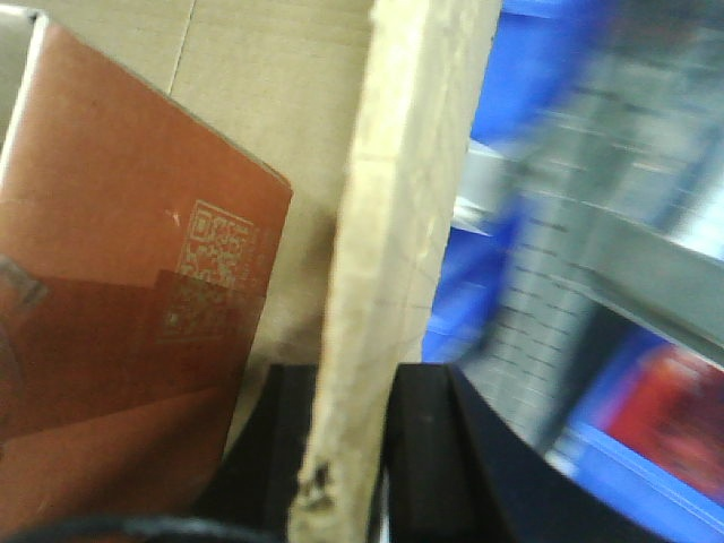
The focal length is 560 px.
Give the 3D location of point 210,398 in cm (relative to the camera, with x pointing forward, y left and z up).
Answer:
(24.2, 6.5, -6.4)

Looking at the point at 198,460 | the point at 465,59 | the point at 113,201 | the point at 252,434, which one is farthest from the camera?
the point at 198,460

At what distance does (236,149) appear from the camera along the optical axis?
215 mm

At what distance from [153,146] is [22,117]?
4.5cm

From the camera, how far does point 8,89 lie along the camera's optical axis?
13.0cm

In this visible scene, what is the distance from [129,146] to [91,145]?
0.051 ft

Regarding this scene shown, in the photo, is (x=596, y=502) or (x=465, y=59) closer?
(x=596, y=502)

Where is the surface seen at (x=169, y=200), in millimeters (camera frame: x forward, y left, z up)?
(177, 61, 16)

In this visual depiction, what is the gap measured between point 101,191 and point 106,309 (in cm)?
3.3

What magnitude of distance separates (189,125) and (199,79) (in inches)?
4.68

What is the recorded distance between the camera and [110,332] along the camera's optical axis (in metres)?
0.160

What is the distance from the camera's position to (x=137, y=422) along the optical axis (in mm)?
189

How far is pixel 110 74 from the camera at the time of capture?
0.147m

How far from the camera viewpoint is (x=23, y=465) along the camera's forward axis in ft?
0.479

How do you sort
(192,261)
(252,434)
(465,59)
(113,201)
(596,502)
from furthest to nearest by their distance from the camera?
(192,261) → (113,201) → (465,59) → (252,434) → (596,502)

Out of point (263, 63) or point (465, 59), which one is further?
point (263, 63)

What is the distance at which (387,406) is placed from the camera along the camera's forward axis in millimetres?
100

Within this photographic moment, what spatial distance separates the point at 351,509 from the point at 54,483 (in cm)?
12.0

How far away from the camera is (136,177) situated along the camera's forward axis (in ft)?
0.535

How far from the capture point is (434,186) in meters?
0.120

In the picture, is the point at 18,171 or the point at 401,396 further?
the point at 18,171

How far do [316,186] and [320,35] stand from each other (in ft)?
0.246

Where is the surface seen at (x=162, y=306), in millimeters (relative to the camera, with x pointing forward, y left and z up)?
(184, 65, -18)
